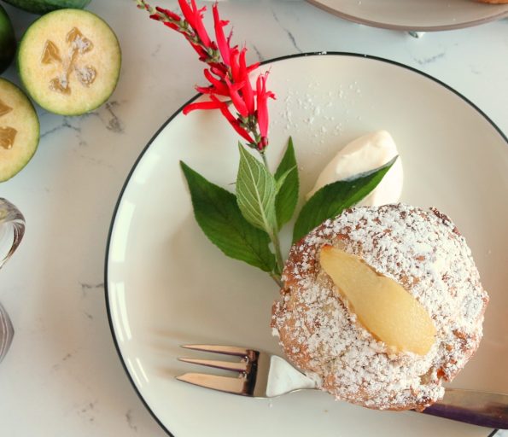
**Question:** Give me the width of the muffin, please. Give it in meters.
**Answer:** about 0.079m

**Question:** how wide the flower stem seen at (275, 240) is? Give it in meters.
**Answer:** about 0.003m

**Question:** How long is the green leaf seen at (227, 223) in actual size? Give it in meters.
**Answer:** about 0.061m

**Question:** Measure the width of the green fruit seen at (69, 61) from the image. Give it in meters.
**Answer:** about 0.045m

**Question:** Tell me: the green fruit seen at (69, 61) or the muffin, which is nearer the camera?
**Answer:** the muffin

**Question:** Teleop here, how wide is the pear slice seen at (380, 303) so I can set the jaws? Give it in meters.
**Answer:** about 0.020m

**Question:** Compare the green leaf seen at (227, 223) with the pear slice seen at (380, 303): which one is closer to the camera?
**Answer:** the pear slice

